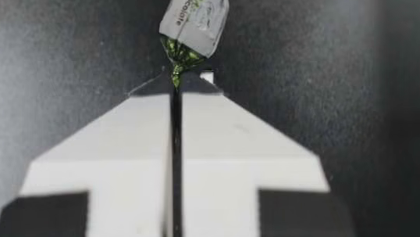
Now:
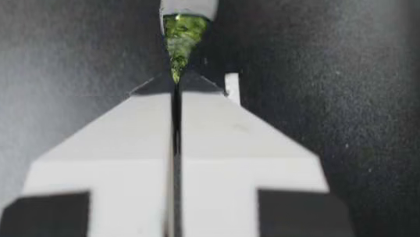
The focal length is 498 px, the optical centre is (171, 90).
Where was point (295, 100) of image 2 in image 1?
[266, 104]
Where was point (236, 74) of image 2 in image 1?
[211, 73]
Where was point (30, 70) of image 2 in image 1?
[3, 51]
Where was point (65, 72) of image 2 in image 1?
[40, 56]
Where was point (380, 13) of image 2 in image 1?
[355, 26]
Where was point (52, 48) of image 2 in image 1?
[28, 31]
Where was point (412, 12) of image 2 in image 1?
[385, 27]
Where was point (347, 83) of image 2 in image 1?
[318, 91]
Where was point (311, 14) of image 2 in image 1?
[289, 20]
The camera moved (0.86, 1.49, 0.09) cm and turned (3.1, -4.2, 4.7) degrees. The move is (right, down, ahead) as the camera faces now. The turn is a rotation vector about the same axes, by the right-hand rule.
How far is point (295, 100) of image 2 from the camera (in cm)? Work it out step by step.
Match in image 1: (266, 104)
Lens distortion: small
Without the rotation = (266, 104) rotated by (-3.1, 4.2, -4.7) degrees = (307, 122)
Disparity in y = 122 - 100 = 22 px
Pixels from centre = 122 - 90 = 32 px
Depth = (focal length * move down - pixels from centre * move ahead) / disparity = (498 * 1.49 - 32 * 0.09) / 22 = (742.02 - 2.88) / 22 = 739.14 / 22 = 33.6 cm
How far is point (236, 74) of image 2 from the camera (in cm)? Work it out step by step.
Match in image 1: (211, 73)
Lens distortion: small
Without the rotation = (211, 73) rotated by (-3.1, 4.2, -4.7) degrees = (248, 95)
Disparity in y = 95 - 74 = 21 px
Pixels from centre = 95 - 90 = 5 px
Depth = (focal length * move down - pixels from centre * move ahead) / disparity = (498 * 1.49 - 5 * 0.09) / 21 = (742.02 - 0.45) / 21 = 741.57 / 21 = 35.3 cm
